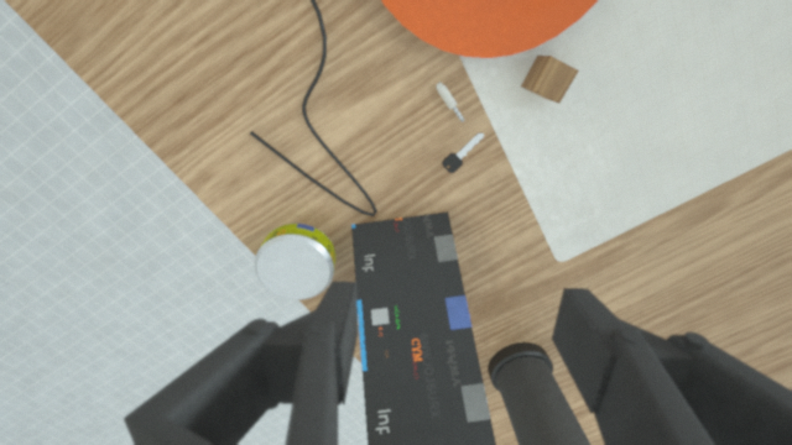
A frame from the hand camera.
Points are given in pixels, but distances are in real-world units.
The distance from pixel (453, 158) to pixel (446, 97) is 64 mm.
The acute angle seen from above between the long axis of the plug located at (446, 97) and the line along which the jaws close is 52 deg.
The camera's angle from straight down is 27 deg.
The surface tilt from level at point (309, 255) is 0 deg.
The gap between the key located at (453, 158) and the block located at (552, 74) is 55 mm.
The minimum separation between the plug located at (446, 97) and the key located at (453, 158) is 21 mm.
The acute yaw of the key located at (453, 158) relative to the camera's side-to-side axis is 46 deg.
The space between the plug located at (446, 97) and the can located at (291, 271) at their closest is 190 mm.
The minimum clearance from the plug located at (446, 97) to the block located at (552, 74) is 61 mm.
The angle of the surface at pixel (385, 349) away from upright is 38 deg.
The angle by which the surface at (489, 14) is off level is 15 deg.
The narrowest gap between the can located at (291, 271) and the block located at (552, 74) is 255 mm.
